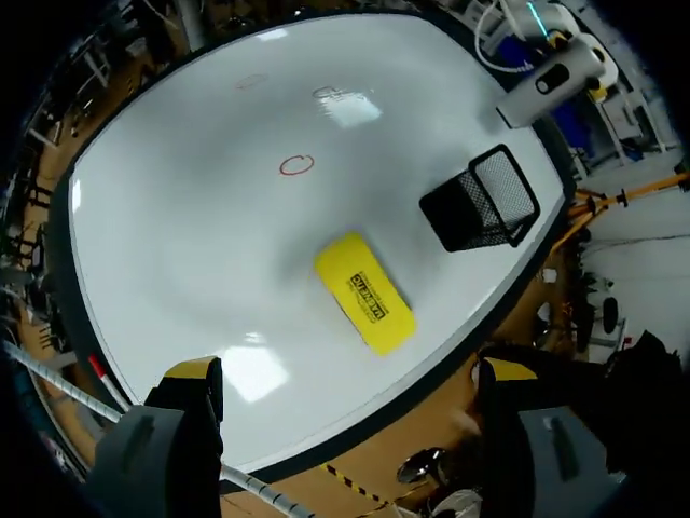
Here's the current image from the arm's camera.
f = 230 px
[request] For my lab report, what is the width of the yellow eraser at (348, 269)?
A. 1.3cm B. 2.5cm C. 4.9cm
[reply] C
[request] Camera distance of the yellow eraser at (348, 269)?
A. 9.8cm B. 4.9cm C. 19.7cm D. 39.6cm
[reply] C
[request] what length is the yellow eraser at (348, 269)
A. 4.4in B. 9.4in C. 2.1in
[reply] A
